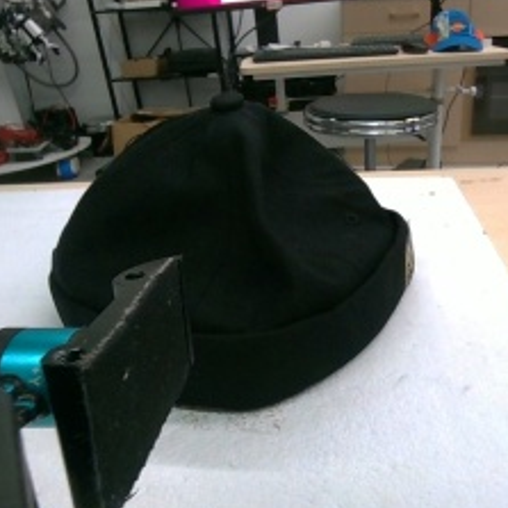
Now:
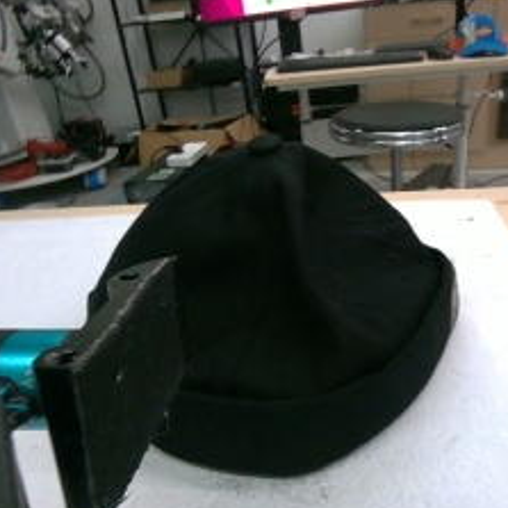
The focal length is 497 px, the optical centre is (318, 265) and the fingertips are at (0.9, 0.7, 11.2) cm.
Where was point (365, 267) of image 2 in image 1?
[324, 224]
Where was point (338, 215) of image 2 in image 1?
[300, 177]
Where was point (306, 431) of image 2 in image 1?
[259, 364]
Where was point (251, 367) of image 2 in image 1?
[208, 306]
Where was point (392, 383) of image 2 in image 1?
[344, 324]
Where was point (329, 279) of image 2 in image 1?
[288, 230]
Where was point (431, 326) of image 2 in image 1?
[384, 277]
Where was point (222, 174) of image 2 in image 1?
[185, 128]
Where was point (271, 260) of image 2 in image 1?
[230, 208]
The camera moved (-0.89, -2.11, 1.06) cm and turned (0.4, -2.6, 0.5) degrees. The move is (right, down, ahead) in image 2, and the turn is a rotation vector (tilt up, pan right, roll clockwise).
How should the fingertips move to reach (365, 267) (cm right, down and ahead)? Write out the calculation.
In image 1: (324, 224)
Lens distortion: small
Without the rotation = (324, 224) rotated by (-0.4, 2.6, -0.5) degrees = (346, 227)
Disparity in y = 227 - 267 = -40 px
Pixels from centre = 227 - 265 = -38 px
Depth = (focal length * move down - pixels from centre * move ahead) / disparity = (497 * (-2.11) - (-38) * 1.06) / (-40) = (-1048.67 - (-40.28)) / (-40) = -1008.39 / (-40) = 25.2 cm
Right of the camera = (x - centre x) * depth / focal length = (365 - 318) * 25.2 / 497 = 2.4 cm
Down from the camera = (y - centre y) * depth / focal length = (267 - 265) * 25.2 / 497 = 0.1 cm
Offset = (right, down, depth) - fingertips = (2.4, 0.1, 25.2) - (0.9, 0.7, 11.2) = (1.5, -0.6, 14.0) cm
Would closing now pinch that exact spot? no
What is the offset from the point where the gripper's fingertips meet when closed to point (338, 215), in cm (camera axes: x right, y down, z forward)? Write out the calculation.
In image 1: (300, 177)
Lens distortion: small
Without the rotation = (300, 177) rotated by (-0.4, 2.6, -0.5) degrees = (322, 181)
Disparity in y = 181 - 215 = -34 px
Pixels from centre = 181 - 265 = -84 px
Depth = (focal length * move down - pixels from centre * move ahead) / disparity = (497 * (-2.11) - (-84) * 1.06) / (-34) = (-1048.67 - (-89.04)) / (-34) = -959.63 / (-34) = 28.2 cm
Right of the camera = (x - centre x) * depth / focal length = (338 - 318) * 28.2 / 497 = 1.1 cm
Down from the camera = (y - centre y) * depth / focal length = (215 - 265) * 28.2 / 497 = -2.8 cm
Offset = (right, down, depth) - fingertips = (1.1, -2.8, 28.2) - (0.9, 0.7, 11.2) = (0.2, -3.5, 17.0) cm
Would closing now pinch that exact spot? no
